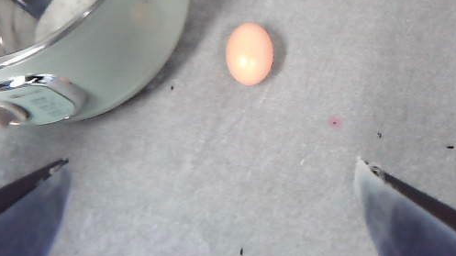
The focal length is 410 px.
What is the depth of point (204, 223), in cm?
34.9
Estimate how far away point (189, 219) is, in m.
0.353
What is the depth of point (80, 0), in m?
0.438
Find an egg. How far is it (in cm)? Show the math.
Location: (250, 53)
Endpoints: (249, 23), (249, 84)
Apparent size = 84 − 23 = 61 px
True size ≈ 5.5 cm
Depth = focal length × true size / apparent size = 410 × 5.5 / 61 = 37.0 cm
